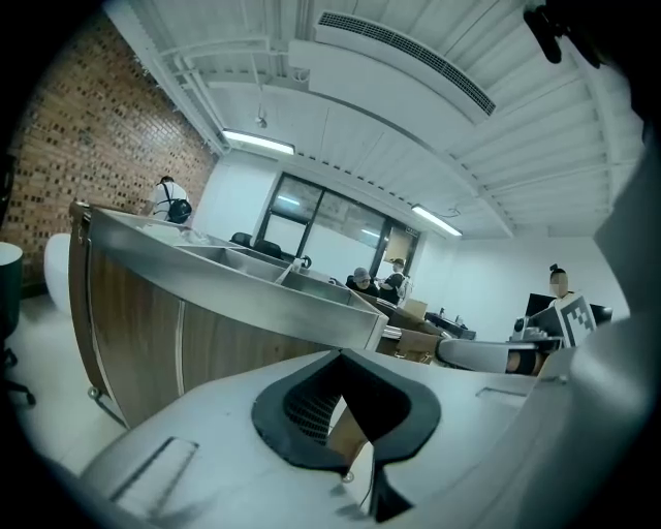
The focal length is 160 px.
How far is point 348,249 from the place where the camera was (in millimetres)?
3140

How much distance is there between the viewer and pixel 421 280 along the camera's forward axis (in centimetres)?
332.9

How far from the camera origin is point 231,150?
236.3 centimetres

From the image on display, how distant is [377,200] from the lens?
2.947 meters

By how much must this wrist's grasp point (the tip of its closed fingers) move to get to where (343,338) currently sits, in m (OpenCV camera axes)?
(0.012, 0.075, 0.148)

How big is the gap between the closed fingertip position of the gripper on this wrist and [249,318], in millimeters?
180

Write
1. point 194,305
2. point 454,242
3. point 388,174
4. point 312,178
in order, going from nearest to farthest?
point 194,305 < point 388,174 < point 312,178 < point 454,242

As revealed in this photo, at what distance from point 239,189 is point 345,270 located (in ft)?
8.522

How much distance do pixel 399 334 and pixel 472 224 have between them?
11.622 ft

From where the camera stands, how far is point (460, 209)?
222.6cm

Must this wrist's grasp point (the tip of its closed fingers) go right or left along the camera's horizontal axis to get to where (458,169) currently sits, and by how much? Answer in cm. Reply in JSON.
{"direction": "right", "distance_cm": 153.9}

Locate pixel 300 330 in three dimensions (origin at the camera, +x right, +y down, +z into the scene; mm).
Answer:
(-52, 106, 240)

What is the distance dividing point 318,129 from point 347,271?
250.3 centimetres

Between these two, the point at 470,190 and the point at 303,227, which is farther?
the point at 303,227

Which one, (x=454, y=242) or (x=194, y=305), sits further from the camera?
(x=454, y=242)

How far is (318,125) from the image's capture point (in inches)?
65.88

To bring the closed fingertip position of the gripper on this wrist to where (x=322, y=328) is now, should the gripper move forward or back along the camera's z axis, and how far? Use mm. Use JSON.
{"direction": "forward", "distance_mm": 138}

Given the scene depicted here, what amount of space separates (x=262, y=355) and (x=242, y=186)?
10.455ft

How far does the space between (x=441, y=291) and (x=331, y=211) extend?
3.233m

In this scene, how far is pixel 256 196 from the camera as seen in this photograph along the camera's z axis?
2.553 metres

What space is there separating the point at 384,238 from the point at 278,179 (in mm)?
2510

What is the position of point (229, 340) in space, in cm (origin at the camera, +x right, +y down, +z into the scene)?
(-16.9, 12.5, 21.6)

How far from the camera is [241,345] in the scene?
0.221 metres

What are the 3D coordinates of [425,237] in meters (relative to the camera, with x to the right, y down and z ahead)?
(2.195, -0.669, 3.343)

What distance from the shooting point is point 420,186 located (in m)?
2.193

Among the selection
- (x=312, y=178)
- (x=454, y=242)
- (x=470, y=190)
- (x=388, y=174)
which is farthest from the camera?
(x=454, y=242)
